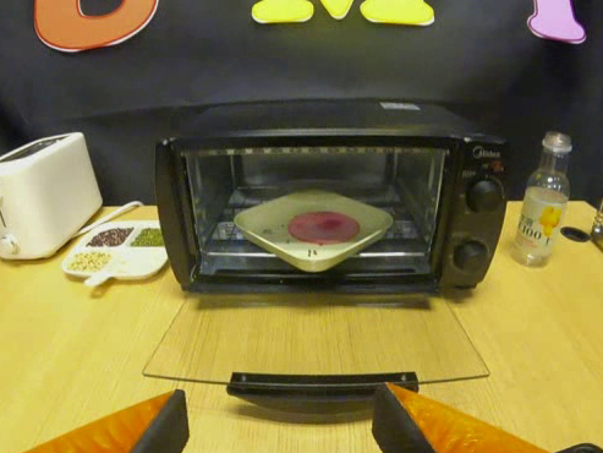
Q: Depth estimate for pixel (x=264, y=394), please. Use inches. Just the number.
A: 9.2
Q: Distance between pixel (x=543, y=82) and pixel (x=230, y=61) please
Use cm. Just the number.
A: 60.3
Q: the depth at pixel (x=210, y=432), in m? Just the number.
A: 0.241
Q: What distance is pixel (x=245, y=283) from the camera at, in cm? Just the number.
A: 38.1
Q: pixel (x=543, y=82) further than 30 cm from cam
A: yes
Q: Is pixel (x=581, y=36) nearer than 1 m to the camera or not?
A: yes
